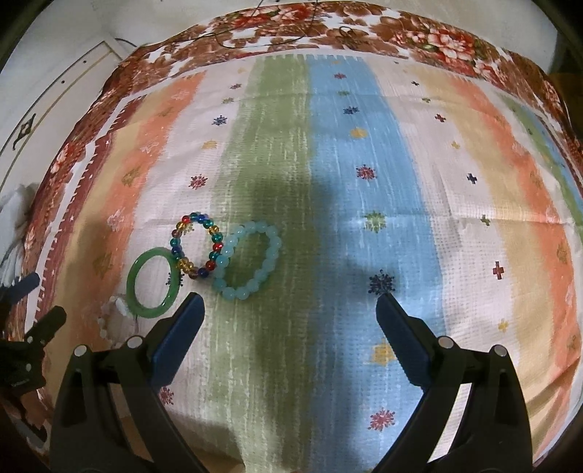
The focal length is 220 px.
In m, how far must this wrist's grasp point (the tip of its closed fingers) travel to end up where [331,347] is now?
0.066

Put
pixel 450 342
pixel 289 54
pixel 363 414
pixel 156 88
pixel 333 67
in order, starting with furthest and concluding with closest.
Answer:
pixel 156 88, pixel 289 54, pixel 333 67, pixel 363 414, pixel 450 342

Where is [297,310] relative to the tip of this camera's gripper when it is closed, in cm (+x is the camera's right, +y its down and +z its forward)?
(0.3, 2.4, 4.5)

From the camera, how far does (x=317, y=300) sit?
6.94 inches

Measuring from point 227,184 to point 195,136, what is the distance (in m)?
0.121

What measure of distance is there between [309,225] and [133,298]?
20.2 centimetres

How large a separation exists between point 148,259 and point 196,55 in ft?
2.018

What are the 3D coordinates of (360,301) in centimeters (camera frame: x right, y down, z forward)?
(5.6, 5.4, 17.2)

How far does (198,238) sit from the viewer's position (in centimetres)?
21.1

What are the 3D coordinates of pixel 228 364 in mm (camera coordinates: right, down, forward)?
(-53, 108, 159)

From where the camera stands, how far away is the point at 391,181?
21.5cm

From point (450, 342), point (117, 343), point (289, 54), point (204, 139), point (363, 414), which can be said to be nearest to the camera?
point (450, 342)

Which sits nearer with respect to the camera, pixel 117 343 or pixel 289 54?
pixel 117 343

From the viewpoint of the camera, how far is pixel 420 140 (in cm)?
23.5

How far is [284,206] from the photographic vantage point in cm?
21.7

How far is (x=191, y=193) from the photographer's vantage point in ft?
0.778

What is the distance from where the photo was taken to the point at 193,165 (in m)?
0.256

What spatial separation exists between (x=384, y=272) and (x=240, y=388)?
157 mm

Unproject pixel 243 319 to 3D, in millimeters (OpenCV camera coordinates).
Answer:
(-40, 70, 175)

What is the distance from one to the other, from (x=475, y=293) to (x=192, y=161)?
357 mm

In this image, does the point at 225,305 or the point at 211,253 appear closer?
the point at 225,305

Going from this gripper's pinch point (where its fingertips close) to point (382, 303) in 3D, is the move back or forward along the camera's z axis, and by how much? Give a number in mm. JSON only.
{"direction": "back", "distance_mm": 22}

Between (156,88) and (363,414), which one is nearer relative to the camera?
(363,414)

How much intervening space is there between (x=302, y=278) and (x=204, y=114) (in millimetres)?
303

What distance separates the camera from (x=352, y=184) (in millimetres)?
219

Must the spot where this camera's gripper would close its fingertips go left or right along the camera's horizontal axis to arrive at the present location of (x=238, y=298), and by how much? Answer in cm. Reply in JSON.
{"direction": "left", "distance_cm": 4.6}

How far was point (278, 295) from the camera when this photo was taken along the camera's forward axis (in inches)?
7.12
